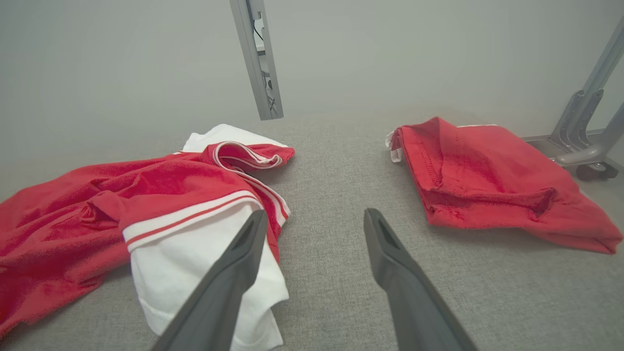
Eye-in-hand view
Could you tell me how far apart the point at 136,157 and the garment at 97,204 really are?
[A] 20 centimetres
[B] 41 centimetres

A

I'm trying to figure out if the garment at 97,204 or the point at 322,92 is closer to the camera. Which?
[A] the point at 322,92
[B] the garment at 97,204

B

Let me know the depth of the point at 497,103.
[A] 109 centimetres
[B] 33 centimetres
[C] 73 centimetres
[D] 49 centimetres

C

